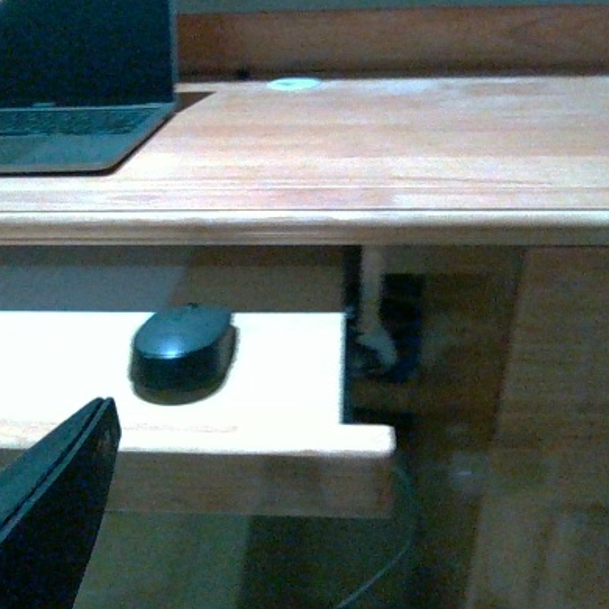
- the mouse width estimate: 6.0 cm
